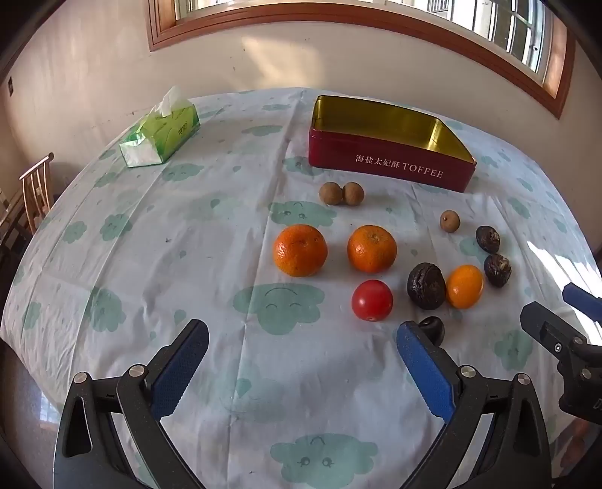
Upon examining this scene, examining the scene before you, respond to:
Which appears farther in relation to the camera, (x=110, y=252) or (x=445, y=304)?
(x=110, y=252)

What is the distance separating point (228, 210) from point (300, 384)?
181mm

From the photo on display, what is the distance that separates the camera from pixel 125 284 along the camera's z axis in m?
0.178

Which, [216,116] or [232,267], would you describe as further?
[216,116]

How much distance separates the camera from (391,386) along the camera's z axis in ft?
0.448

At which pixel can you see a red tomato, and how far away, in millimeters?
(372, 300), 152 millimeters

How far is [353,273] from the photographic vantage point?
0.628 ft

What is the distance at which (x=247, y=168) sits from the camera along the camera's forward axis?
27.6 centimetres

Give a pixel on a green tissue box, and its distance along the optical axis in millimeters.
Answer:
(159, 137), 271 millimeters

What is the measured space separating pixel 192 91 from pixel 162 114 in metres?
0.512

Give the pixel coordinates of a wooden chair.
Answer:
(35, 188)

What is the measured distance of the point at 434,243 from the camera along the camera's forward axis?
213 mm

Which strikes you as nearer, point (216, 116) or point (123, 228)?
point (123, 228)

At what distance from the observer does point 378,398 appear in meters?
0.132

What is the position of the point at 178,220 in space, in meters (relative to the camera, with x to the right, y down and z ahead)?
(-0.135, -0.037, 0.224)

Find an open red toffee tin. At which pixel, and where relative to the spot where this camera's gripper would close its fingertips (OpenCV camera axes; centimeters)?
(391, 165), offset (11.1, -14.6, 12.9)

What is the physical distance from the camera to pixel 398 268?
7.65 inches

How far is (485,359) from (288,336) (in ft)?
0.577

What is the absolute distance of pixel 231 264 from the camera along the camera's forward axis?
0.195 metres

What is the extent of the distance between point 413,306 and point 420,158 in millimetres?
185

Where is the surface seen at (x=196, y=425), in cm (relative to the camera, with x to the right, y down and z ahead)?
(-7.4, 11.9, 11.6)
